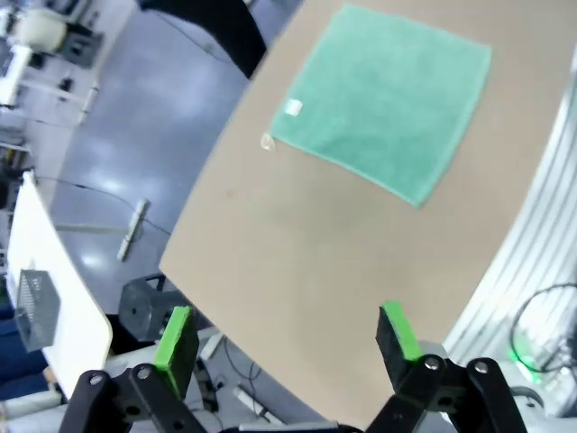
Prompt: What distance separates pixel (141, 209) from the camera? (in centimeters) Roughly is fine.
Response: About 210 cm.

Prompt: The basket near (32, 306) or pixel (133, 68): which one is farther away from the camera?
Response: Pixel (133, 68).

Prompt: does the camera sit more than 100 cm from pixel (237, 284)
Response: No.

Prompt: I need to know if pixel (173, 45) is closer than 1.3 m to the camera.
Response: No.

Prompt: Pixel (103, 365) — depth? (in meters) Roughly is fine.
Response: About 0.90 m.

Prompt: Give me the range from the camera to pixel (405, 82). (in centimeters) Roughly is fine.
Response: About 53 cm.

